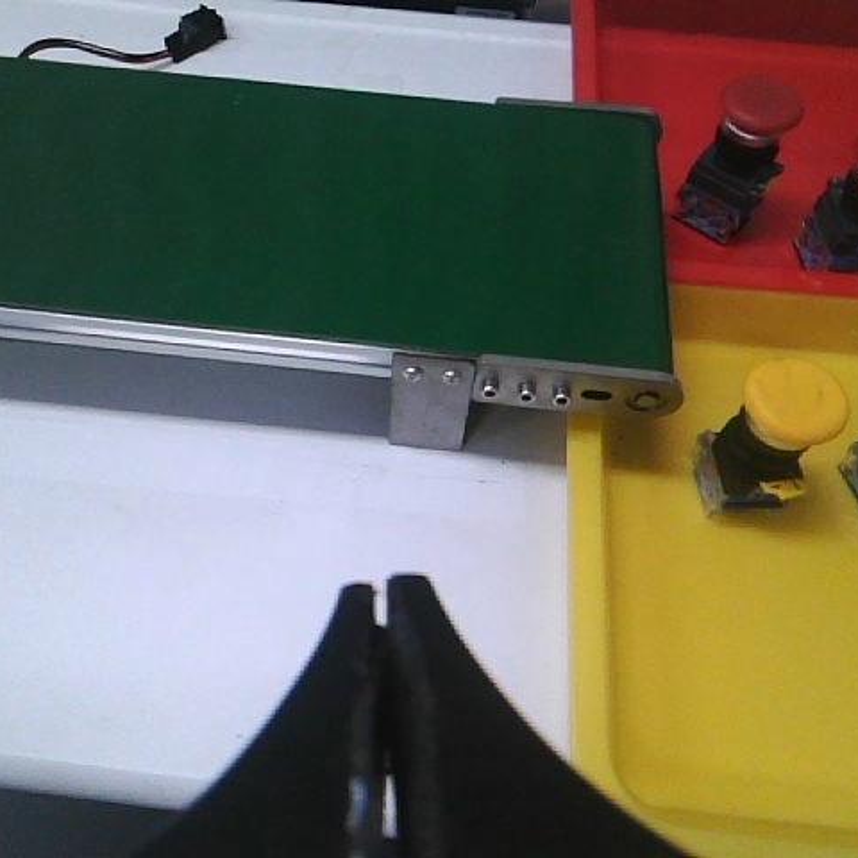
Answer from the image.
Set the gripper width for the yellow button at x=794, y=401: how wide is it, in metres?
~0.036 m

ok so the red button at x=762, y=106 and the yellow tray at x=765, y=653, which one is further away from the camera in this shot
The red button

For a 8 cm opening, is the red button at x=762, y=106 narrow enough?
Yep

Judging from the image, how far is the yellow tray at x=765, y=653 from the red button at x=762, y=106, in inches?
~9.7 in

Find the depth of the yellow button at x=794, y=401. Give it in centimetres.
~32.4 cm

